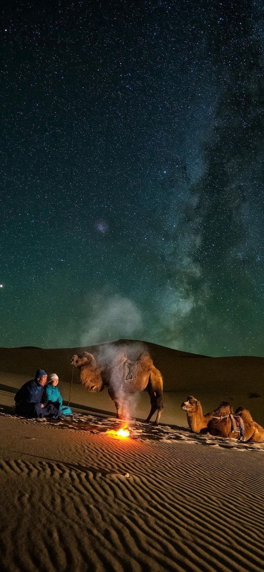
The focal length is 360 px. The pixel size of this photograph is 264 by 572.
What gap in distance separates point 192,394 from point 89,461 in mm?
21301

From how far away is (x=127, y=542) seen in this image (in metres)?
2.52

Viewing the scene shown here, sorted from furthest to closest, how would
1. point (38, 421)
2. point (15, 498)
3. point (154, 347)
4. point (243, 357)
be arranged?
point (154, 347), point (243, 357), point (38, 421), point (15, 498)

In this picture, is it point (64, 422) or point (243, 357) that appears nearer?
point (64, 422)

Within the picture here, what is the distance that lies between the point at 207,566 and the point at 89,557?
2.60 feet

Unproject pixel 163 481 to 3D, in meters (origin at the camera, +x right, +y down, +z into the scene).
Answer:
(0.39, 2.40, 4.41)

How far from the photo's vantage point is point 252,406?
2141 centimetres

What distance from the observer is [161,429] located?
11102 millimetres

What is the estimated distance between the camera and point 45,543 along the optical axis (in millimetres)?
2342

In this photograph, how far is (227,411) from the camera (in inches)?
427

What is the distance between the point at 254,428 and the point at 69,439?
6.66 metres

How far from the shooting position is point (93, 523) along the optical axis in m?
2.75

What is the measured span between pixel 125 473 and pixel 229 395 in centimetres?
2114

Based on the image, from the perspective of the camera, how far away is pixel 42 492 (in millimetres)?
3258

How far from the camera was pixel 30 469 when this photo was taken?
396cm

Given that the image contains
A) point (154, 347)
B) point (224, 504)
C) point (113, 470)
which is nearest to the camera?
point (224, 504)

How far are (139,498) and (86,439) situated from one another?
3400mm

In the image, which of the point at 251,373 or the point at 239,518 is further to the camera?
the point at 251,373

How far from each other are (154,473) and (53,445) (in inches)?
68.1

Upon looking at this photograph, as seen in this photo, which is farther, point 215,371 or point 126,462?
point 215,371

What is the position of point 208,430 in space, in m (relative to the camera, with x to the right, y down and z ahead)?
(2.29, 4.34, 10.79)

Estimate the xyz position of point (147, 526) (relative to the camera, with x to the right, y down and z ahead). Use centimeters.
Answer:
(13, 192, 287)

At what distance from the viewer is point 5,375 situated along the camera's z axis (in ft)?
91.4
